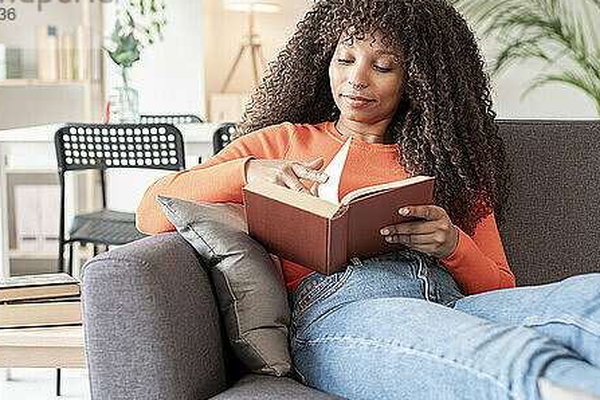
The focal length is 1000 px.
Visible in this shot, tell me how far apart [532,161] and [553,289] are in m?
0.66

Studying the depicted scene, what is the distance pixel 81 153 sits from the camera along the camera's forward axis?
3.02 m

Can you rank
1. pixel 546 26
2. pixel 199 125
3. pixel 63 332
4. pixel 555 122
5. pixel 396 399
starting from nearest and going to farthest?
pixel 396 399 → pixel 63 332 → pixel 555 122 → pixel 199 125 → pixel 546 26

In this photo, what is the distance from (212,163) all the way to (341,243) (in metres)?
0.42

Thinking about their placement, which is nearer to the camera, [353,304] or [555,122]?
[353,304]

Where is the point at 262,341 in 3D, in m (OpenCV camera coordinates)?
(-0.06, 0.24, 1.67)

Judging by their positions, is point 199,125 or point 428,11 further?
point 199,125

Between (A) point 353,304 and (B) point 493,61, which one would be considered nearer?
(A) point 353,304

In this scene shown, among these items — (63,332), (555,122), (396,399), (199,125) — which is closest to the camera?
(396,399)

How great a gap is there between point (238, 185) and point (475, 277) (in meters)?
0.47

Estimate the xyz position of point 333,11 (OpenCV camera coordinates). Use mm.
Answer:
(68, -381, 2020)

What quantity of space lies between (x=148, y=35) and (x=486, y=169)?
9.51ft

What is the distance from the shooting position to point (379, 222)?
5.49ft

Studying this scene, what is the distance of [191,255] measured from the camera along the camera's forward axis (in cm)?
168

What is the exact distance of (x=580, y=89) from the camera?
4.67 metres

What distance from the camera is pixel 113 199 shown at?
15.5 feet

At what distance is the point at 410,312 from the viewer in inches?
61.1

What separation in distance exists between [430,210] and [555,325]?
1.10 ft

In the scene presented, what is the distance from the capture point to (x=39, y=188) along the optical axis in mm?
4685

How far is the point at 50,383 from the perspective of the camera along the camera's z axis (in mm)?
3155

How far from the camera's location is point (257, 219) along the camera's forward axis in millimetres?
1715

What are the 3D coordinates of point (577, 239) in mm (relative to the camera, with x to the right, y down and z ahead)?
(592, 84, 2112)

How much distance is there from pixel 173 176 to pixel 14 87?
11.0ft
